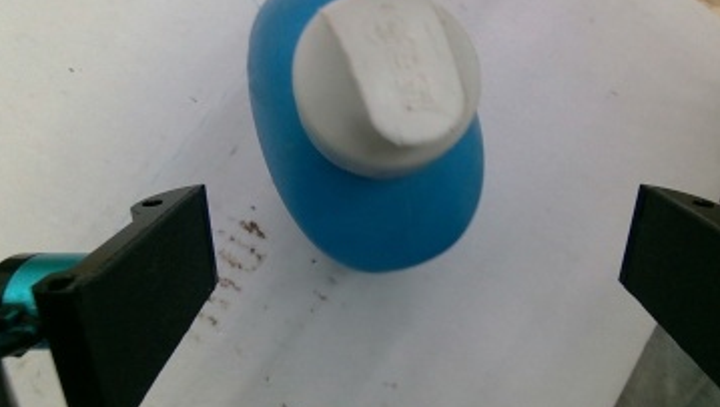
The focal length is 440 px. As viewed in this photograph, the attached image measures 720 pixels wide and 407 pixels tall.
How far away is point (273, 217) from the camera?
25.9 centimetres

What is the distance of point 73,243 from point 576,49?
0.333 meters

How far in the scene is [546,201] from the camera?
271 millimetres

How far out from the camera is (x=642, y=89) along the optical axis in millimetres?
285

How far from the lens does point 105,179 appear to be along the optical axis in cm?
25.4

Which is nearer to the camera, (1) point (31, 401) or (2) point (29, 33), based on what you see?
(1) point (31, 401)

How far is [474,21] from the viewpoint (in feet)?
0.924

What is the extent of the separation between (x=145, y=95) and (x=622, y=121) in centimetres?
30.4

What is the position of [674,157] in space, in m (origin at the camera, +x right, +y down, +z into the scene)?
(0.212, -0.031, 0.281)

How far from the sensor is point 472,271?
0.263 metres

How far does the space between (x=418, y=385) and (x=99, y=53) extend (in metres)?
0.273

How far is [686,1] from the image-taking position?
0.295m

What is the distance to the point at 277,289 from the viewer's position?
0.833ft

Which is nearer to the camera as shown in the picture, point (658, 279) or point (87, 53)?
point (658, 279)

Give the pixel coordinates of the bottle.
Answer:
(376,153)

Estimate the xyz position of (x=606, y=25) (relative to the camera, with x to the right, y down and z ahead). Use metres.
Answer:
(0.170, -0.123, 0.288)

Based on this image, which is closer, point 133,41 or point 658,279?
point 658,279

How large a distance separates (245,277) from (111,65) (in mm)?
150
